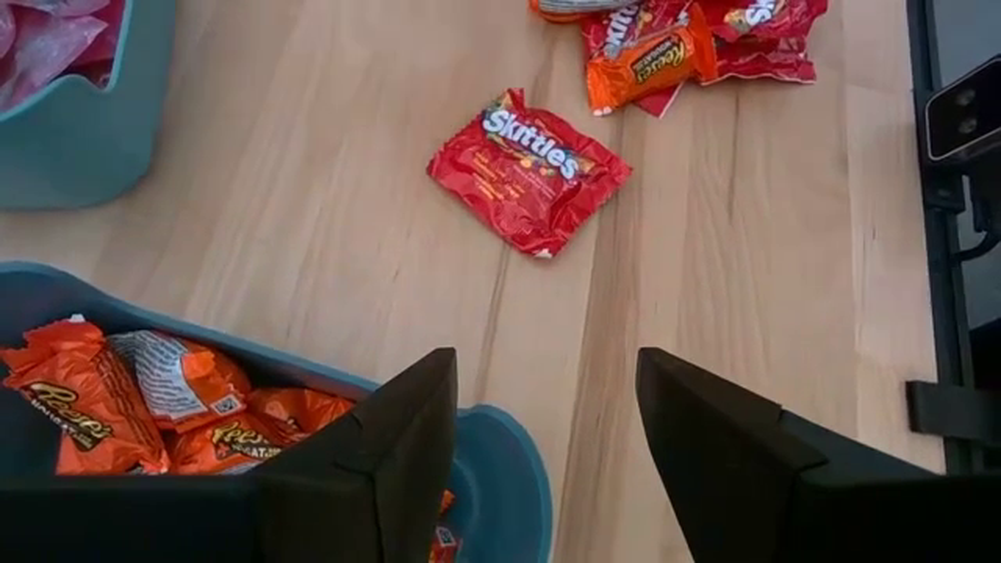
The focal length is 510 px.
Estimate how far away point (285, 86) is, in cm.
27.8
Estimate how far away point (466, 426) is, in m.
0.180
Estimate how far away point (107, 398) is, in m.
0.183
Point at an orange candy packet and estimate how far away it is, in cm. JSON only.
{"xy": [193, 382], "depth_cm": 17.8}
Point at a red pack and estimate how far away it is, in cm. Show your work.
Position in the image: (534, 174)
Edges: (472, 121), (585, 219)
Apparent size = sqrt((585 - 472)^2 + (219 - 121)^2) = 150 px
Actual size ≈ 8.1 cm
Depth = focal length * actual size / apparent size = 510 * 8.1 / 150 = 27.5 cm
